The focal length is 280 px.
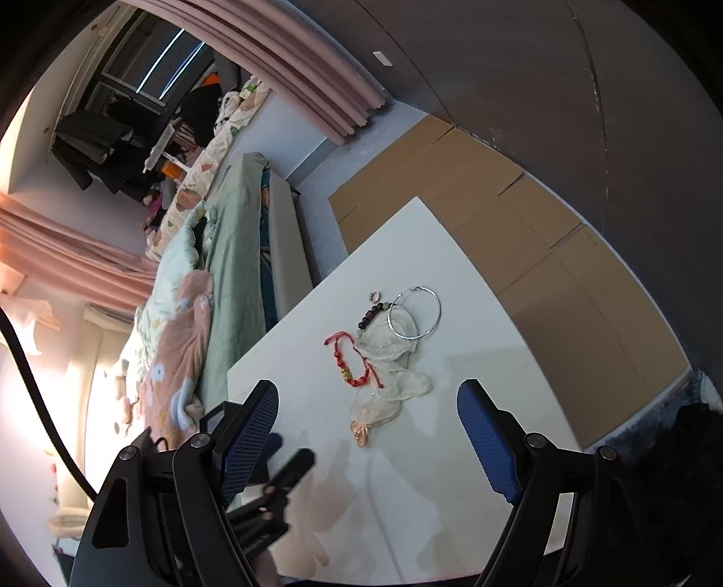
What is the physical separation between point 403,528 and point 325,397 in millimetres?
162

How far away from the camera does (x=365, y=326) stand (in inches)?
11.27

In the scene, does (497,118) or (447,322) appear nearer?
(447,322)

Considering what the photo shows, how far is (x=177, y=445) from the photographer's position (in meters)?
0.433

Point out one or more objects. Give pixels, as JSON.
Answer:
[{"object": "dark beaded bracelet", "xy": [371, 314]}]

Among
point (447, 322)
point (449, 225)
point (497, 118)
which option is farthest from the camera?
point (449, 225)

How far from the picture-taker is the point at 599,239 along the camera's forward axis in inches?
18.98

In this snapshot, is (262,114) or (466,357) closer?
(466,357)

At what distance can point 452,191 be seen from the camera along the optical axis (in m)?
0.828

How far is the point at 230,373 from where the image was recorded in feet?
1.483

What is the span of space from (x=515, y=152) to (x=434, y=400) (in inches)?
31.04

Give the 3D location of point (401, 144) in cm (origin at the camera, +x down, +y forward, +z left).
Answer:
(-75.7, 109.5, -16.1)

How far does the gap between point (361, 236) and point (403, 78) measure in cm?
74.6

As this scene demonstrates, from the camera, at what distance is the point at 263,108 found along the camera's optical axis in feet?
3.843

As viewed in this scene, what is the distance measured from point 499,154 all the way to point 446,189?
0.763 ft

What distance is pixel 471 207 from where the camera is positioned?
2.485ft

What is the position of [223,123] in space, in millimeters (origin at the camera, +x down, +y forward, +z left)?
(-1128, 1234, 859)

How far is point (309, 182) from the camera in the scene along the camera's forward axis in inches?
60.84
